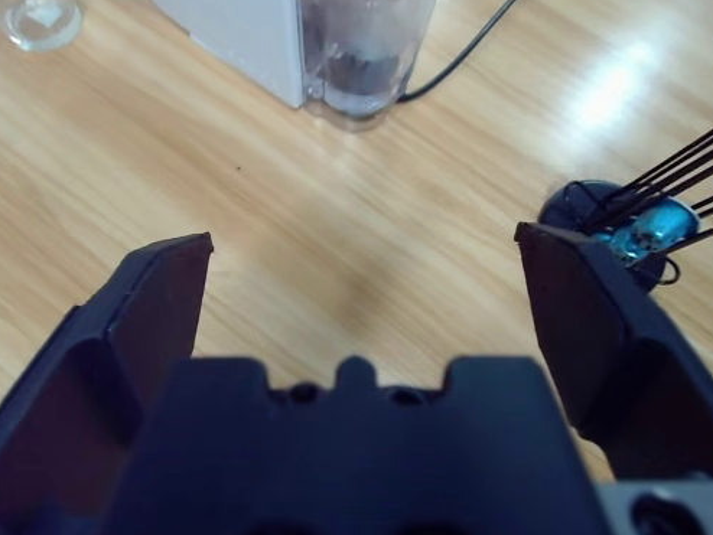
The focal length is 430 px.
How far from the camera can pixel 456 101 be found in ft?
1.298

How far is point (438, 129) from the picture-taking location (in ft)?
1.267

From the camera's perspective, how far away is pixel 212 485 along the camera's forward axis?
0.045m

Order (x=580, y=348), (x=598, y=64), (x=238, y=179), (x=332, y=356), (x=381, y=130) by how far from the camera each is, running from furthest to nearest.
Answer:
(x=598, y=64)
(x=381, y=130)
(x=238, y=179)
(x=332, y=356)
(x=580, y=348)

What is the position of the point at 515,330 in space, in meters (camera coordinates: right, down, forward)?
(0.127, 0.051, 0.345)

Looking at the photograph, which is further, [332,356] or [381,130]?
[381,130]

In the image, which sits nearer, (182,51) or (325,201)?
(325,201)

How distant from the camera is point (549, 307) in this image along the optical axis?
10.5 cm

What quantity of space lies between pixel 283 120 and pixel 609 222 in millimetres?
280

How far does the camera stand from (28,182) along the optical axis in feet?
1.117

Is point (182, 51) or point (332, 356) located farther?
point (182, 51)

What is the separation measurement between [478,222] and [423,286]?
2.97 inches

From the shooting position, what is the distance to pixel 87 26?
38.2 cm

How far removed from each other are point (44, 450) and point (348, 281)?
282mm

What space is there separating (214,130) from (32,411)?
0.344 metres

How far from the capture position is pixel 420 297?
345mm

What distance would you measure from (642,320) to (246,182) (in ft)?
1.070

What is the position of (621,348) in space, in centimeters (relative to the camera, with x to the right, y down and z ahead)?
(4.6, 1.4, 7.6)

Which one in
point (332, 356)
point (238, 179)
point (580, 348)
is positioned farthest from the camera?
point (238, 179)

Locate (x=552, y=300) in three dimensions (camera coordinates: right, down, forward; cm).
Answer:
(4.7, 0.8, 10.4)

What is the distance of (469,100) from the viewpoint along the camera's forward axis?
0.397 meters

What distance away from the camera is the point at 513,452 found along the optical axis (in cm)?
4.7
